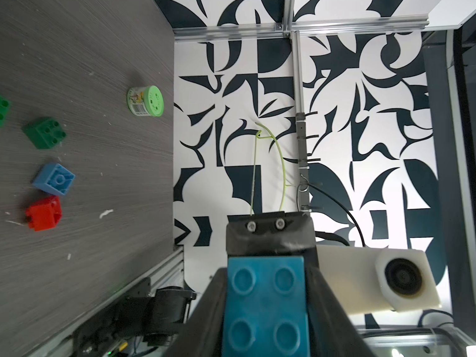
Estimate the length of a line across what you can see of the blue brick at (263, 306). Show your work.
Real span ≈ 2.9 cm
Endpoints: (225, 306), (306, 306)
Span in the image = 306 − 225 = 81 px
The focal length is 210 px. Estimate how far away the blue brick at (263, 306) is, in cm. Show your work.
Depth = focal length × real span / span in the image = 210 × 2.9 / 81 = 7.5 cm
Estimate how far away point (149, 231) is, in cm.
55.8
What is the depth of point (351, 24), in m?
0.79
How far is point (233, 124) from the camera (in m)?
0.80
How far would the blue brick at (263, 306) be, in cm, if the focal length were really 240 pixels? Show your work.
Depth = focal length × real span / span in the image = 240 × 2.9 / 81 = 8.6 cm
